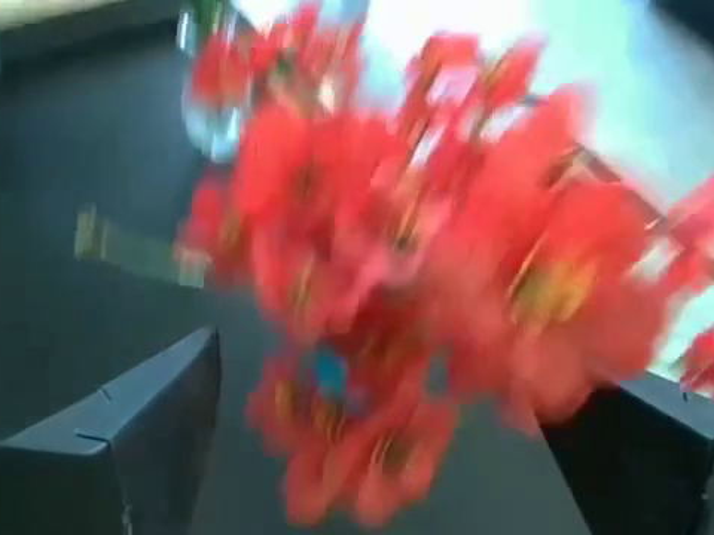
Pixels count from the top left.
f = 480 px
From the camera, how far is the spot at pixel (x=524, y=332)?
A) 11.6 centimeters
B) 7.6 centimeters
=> B
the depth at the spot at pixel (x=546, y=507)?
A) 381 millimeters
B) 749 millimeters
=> A
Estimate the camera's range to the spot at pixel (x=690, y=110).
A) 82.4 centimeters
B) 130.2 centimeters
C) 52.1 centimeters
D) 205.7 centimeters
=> D
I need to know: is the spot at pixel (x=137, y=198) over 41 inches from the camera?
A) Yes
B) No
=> B
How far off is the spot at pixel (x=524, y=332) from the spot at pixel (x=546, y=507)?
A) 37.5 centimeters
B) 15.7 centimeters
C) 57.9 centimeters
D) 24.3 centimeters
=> A
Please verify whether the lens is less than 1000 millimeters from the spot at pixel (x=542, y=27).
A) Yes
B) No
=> B
